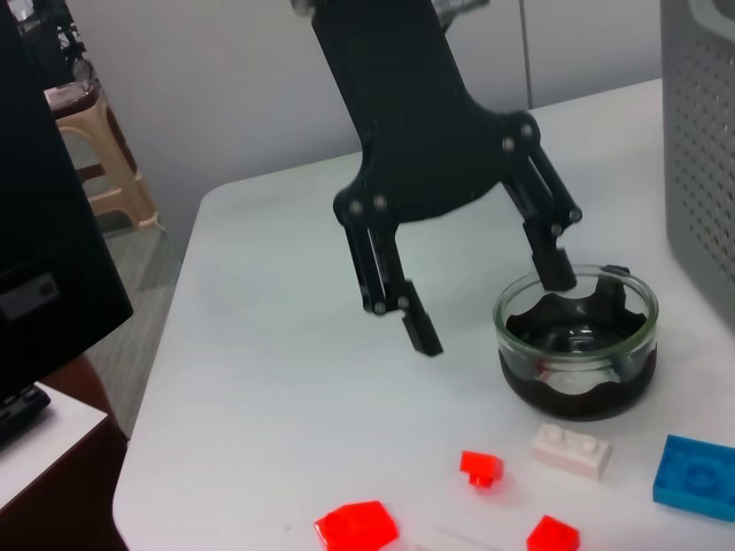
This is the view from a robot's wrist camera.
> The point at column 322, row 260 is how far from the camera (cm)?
Maybe 51.5 cm.
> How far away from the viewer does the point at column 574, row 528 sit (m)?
I'd say 0.293 m.
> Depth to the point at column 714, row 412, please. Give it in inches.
That's 12.8 in.
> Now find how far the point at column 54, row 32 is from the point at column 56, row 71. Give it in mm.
It comes to 289 mm.
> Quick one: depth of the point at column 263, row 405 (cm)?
I'd estimate 39.8 cm.
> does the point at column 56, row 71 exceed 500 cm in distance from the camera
nope
